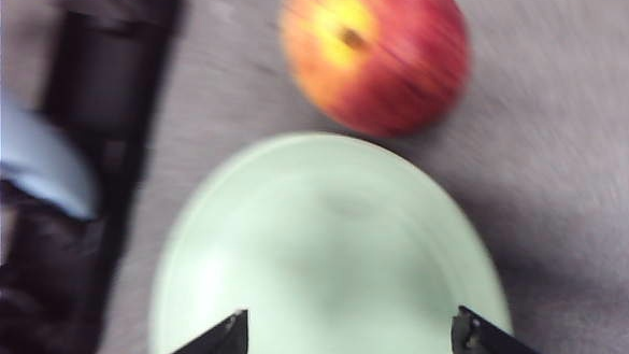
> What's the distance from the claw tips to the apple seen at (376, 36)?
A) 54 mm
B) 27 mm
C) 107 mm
C
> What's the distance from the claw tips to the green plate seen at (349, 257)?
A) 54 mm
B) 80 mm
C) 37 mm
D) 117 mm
D
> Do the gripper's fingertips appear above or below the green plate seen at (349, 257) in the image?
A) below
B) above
A
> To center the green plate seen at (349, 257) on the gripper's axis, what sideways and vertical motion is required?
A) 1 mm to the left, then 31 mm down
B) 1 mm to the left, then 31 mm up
A
